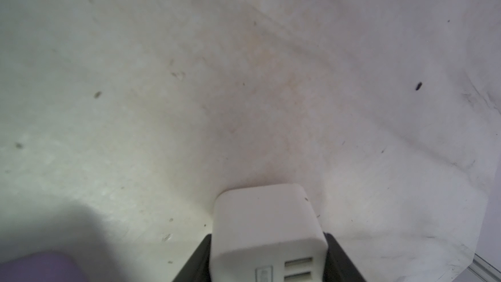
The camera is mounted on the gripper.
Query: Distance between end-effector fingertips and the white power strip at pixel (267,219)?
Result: roughly 0.9 inches
